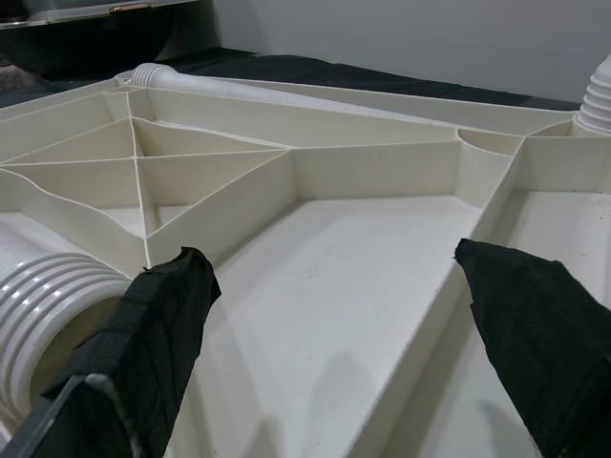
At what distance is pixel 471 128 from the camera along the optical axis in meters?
0.239

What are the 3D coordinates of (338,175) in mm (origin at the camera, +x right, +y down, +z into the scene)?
(19, -33, 245)

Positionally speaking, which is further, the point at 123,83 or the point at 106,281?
the point at 123,83

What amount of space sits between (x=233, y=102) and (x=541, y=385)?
0.326 meters

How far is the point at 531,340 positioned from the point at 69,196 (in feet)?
0.886

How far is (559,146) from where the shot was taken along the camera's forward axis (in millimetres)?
222

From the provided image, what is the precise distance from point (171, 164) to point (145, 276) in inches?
6.92

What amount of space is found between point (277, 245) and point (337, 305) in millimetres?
54

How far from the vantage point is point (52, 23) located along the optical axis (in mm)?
608

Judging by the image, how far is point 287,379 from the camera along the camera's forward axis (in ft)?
0.472

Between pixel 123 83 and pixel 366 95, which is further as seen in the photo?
pixel 123 83

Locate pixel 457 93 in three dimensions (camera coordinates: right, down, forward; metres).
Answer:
(0.166, -0.148, 0.429)

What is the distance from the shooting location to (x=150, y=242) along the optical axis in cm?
18.0

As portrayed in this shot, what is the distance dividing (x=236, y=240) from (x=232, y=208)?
18 millimetres

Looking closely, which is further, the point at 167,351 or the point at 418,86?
the point at 418,86

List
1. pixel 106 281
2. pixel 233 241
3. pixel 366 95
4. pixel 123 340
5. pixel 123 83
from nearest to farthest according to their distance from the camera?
pixel 123 340 → pixel 106 281 → pixel 233 241 → pixel 366 95 → pixel 123 83

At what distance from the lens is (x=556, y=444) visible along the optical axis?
65 mm

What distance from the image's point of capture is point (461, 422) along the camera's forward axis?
125 millimetres

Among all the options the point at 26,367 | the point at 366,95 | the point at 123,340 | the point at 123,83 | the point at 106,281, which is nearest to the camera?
the point at 123,340

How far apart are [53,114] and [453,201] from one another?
0.379 m

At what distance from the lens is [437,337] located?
152 millimetres

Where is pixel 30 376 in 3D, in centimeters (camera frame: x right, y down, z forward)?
(-8.3, 4.4, 11.3)

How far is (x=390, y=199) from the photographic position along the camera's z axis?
249mm
